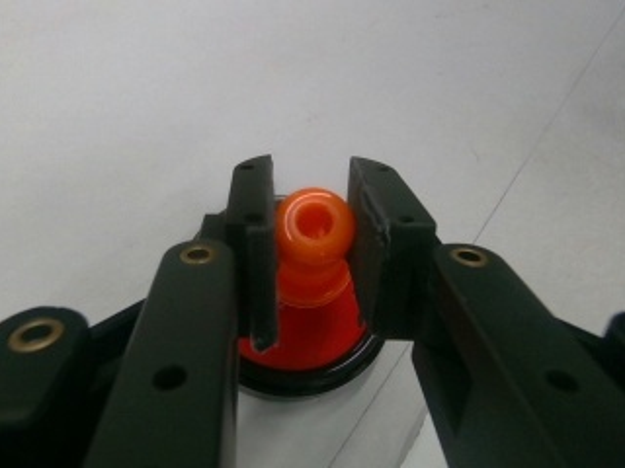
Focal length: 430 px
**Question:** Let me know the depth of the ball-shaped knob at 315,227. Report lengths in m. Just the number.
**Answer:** 0.104

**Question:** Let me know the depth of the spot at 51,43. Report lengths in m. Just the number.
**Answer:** 0.184

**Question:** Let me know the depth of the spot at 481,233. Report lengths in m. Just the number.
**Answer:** 0.177

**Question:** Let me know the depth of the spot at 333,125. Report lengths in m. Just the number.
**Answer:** 0.192

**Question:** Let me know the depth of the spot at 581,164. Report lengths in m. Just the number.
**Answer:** 0.211

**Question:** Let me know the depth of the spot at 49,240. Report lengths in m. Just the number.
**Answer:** 0.137

